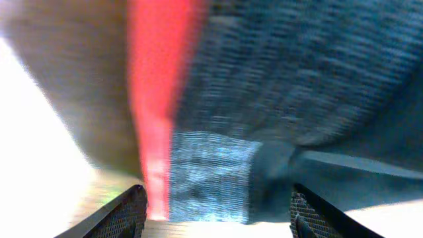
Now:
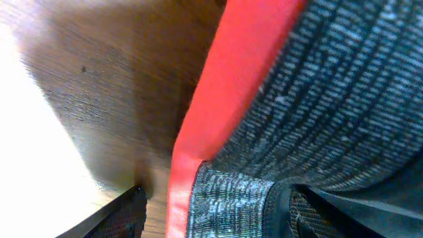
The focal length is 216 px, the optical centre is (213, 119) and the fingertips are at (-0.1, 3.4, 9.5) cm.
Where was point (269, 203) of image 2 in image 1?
[253, 170]
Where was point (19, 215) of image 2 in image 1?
out of view
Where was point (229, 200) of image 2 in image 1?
[210, 168]
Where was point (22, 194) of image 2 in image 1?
out of view
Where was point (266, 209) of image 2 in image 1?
[250, 176]
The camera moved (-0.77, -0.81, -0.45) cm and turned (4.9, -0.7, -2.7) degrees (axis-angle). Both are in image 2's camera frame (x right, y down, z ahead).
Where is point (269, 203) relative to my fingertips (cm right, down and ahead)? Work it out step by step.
Same point in image 1: (253, 170)
Lens distortion: small
Without the rotation = (253, 170) rotated by (-4.9, 0.7, 2.7) degrees = (254, 192)
Disparity in x = 254 - 269 = -15 px
Pixels from centre = 254 - 213 = 41 px
Depth = (focal length × move right - pixels from centre × move ahead) / disparity = (216 × (-0.77) - 41 × (-0.45)) / (-15) = (-166.32 - (-18.45)) / (-15) = -147.87 / (-15) = 9.9 cm
Right of the camera = (x - centre x) × depth / focal length = (269 - 213) × 9.9 / 216 = 2.6 cm
Down from the camera = (y - centre y) × depth / focal length = (203 - 119) × 9.9 / 216 = 3.9 cm
Offset = (right, down, depth) - fingertips = (2.6, 3.9, 9.9) - (-0.1, 3.4, 9.5) = (2.7, 0.5, 0.4) cm
Would closing now pinch that exact spot? maybe
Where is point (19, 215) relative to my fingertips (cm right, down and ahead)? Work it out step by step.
Same point in image 1: out of view, so can't triangulate
Estimated depth ≈ 8.9 cm
Right of the camera = (x - centre x) × depth / focal length = (19 - 213) × 8.9 / 216 = -8.0 cm
Down from the camera = (y - centre y) × depth / focal length = (215 - 119) × 8.9 / 216 = 4.0 cm
Offset = (right, down, depth) - fingertips = (-8.0, 4.0, 8.9) - (-0.1, 3.4, 9.5) = (-7.9, 0.6, -0.6) cm
Would closing now pinch that exact spot? no
